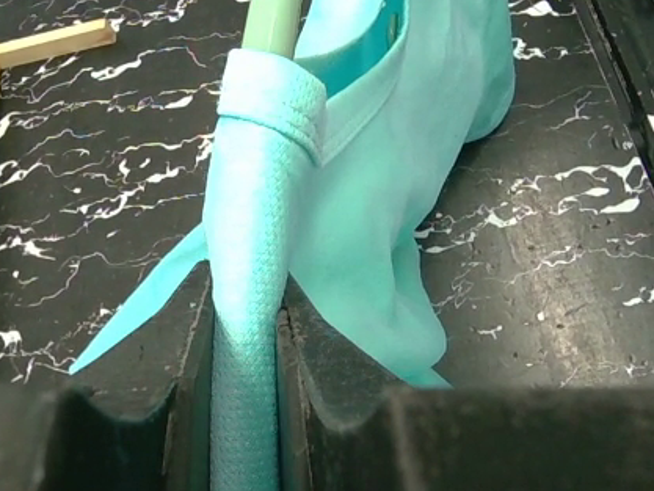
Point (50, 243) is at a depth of twenty inches.
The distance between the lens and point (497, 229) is eighteen inches.
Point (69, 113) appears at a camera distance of twenty-two inches.
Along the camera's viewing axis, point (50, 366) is nineteen inches out.
